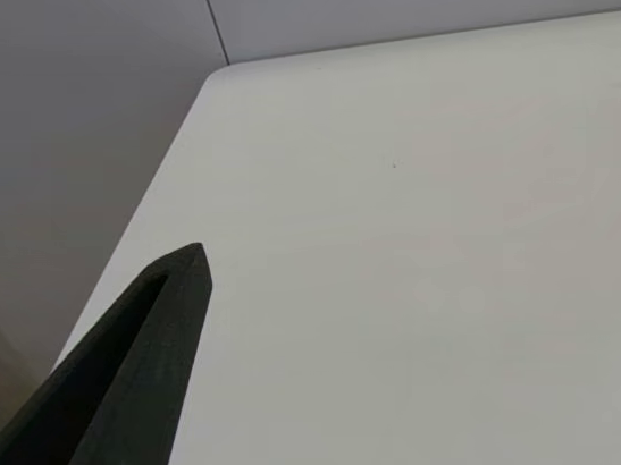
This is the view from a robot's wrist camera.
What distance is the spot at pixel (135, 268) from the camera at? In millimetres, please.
506 mm, roughly.
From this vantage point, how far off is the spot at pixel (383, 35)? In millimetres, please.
The spot at pixel (383, 35) sits about 742 mm away.
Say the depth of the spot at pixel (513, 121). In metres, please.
0.563 m or so.
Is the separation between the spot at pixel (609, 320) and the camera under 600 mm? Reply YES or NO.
YES
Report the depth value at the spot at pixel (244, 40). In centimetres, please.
Approximately 76.6 cm.
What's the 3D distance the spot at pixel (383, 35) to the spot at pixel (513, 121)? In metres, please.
Best guess: 0.225 m.
